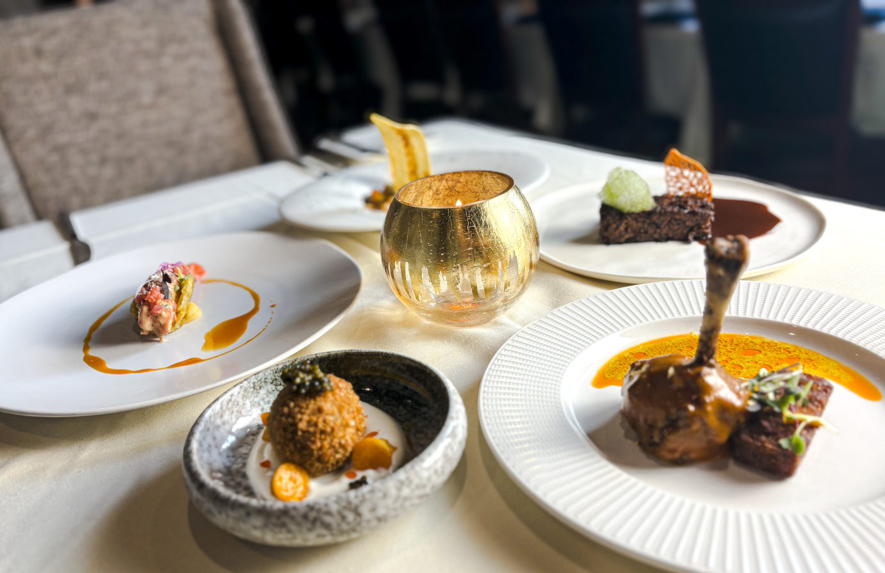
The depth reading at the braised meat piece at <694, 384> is 48.0 centimetres.
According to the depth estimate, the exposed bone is 46.8 centimetres from the camera.
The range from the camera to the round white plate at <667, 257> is 72.1 centimetres.
